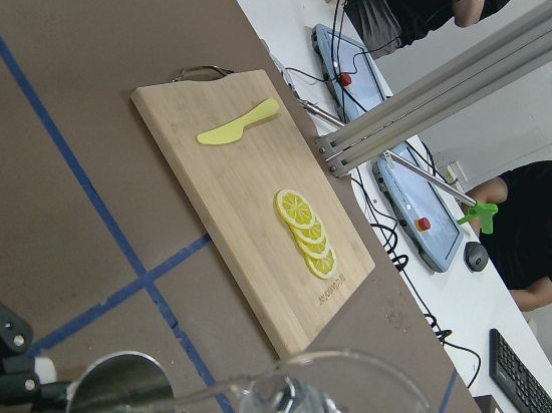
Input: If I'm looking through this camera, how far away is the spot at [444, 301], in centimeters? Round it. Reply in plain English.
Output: The depth of the spot at [444, 301] is 104 centimeters.
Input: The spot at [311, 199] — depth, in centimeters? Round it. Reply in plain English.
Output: The estimated depth of the spot at [311, 199] from the camera is 62 centimeters.
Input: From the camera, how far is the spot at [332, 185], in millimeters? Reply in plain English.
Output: Relative to the camera, the spot at [332, 185] sits at a depth of 683 millimeters.
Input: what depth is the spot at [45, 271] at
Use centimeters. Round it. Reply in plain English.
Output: In this image, the depth of the spot at [45, 271] is roughly 36 centimeters.
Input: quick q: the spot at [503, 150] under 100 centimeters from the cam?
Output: no
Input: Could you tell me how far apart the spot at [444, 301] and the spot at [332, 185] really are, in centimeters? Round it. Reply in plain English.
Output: In the real scene, the spot at [444, 301] and the spot at [332, 185] are separated by 52 centimeters, point to point.
